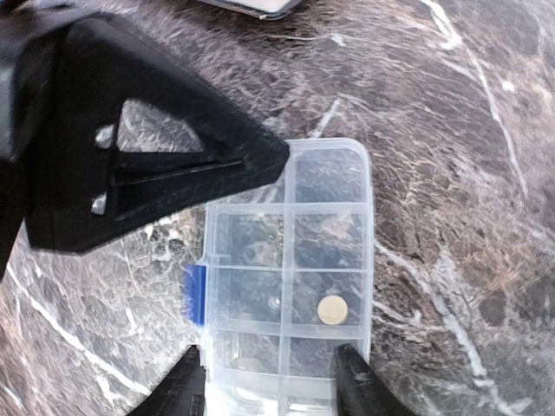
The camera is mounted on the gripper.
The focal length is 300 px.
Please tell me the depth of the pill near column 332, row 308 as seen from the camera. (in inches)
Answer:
4.6
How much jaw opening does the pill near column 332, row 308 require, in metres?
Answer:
0.013
